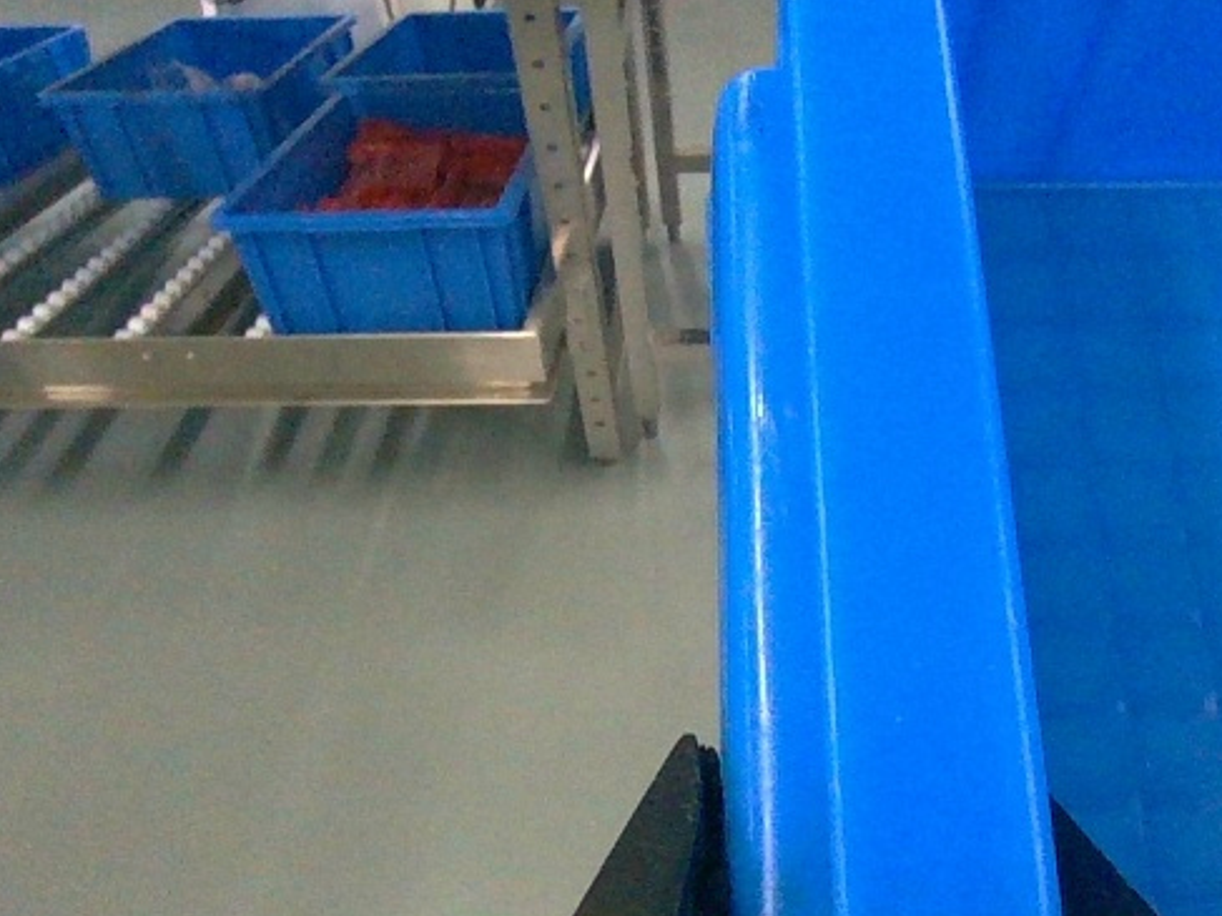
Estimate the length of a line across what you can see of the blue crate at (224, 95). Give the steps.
True span ~ 47.9 cm
Endpoints: (88, 167), (350, 29)
Apparent span = sqrt((350 - 88)**2 + (167 - 29)**2) = 296 px
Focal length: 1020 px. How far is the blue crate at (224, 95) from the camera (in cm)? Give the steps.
Distance from the camera = focal length * true span / apparent span = 1020 * 47.9 / 296 = 165.1 cm
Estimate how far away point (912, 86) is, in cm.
9.0
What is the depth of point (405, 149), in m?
1.432
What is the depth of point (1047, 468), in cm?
26.0
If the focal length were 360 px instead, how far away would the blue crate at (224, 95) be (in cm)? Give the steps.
Distance from the camera = focal length * true span / apparent span = 360 * 47.9 / 296 = 58.3 cm
